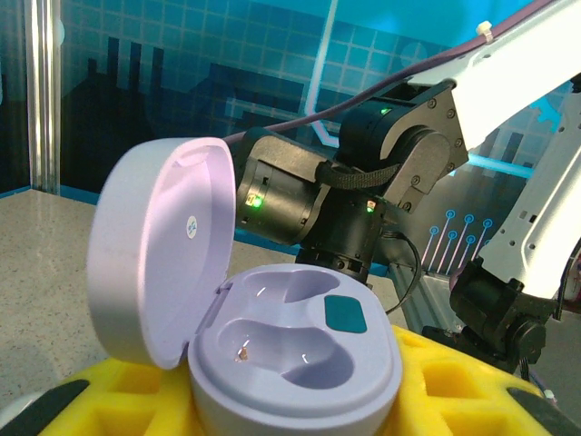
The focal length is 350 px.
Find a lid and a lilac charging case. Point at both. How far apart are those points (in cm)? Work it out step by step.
Lid: at (162, 233), depth ≈ 6.4 cm
Lilac charging case: at (289, 345), depth ≈ 6.4 cm
Offset in the image plane ≈ 3.1 cm
Depth offset = 6.4 − 6.4 = 0.0 cm
Straight-line distance = √(offset in the image plane² + depth offset²) = √(3.1² + 0.0²) = 3.1 cm
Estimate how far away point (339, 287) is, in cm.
8.5
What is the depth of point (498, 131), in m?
0.619
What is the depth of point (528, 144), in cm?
62.0
